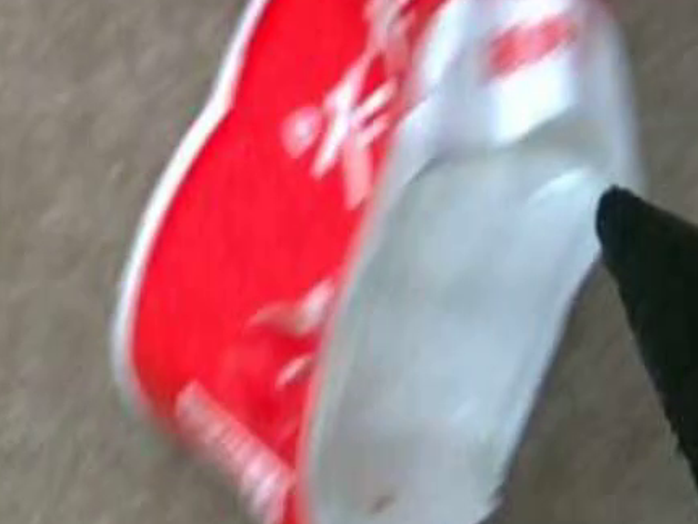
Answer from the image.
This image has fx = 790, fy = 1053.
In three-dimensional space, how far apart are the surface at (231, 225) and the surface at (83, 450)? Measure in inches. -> Approximately 4.1 in.
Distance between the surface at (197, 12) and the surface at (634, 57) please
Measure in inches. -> Approximately 5.3 in.
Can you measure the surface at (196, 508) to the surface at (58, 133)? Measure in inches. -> Approximately 4.6 in.
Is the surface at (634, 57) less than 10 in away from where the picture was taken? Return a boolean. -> True
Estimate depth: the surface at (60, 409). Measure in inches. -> Approximately 11.1 in.
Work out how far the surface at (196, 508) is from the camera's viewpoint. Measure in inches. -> Approximately 10.2 in.
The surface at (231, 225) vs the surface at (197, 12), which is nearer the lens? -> The surface at (231, 225).
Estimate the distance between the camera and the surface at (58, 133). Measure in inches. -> Approximately 11.1 in.
